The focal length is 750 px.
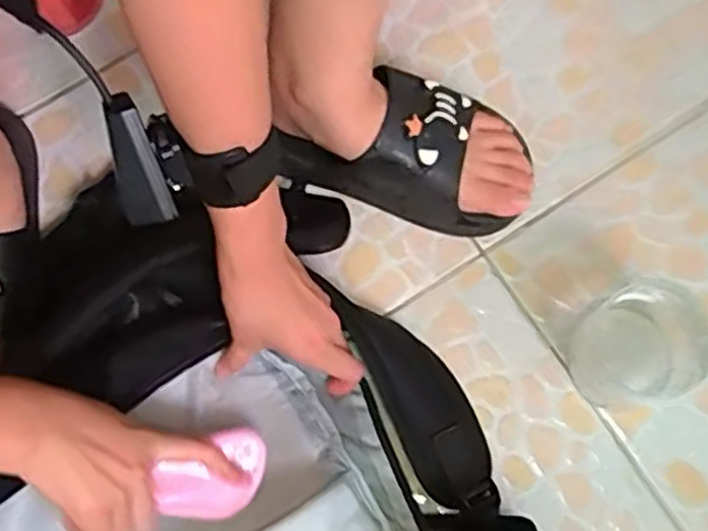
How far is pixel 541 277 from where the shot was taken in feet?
1.918

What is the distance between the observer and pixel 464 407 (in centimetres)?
54.9

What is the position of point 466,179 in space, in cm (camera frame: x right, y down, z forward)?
(8.4, -6.2, 56.4)

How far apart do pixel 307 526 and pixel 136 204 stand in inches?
9.33

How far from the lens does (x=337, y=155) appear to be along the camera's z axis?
0.562 meters

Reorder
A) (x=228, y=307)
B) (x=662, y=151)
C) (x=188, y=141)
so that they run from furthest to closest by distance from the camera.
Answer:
(x=662, y=151) → (x=228, y=307) → (x=188, y=141)

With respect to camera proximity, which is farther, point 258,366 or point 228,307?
point 258,366

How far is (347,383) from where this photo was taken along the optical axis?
1.801 feet

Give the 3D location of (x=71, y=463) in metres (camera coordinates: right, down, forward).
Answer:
(-0.166, 0.117, 0.431)

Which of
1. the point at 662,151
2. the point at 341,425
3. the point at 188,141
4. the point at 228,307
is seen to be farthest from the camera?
the point at 662,151

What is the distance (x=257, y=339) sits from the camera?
49.7 cm

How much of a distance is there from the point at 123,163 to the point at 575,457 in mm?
374

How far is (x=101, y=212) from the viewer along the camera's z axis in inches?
22.32

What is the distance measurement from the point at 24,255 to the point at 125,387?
12.3 cm

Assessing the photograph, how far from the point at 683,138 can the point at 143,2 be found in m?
0.442

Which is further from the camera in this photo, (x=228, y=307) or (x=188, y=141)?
(x=228, y=307)

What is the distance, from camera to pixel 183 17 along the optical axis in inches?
14.11

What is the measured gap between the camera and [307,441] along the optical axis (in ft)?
1.792

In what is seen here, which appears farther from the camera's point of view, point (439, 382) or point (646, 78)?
point (646, 78)

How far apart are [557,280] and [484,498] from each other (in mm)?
179

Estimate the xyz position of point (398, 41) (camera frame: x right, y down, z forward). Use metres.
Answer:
(0.037, -0.183, 0.643)

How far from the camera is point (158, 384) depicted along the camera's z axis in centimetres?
54.0

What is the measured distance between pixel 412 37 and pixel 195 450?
0.379 metres
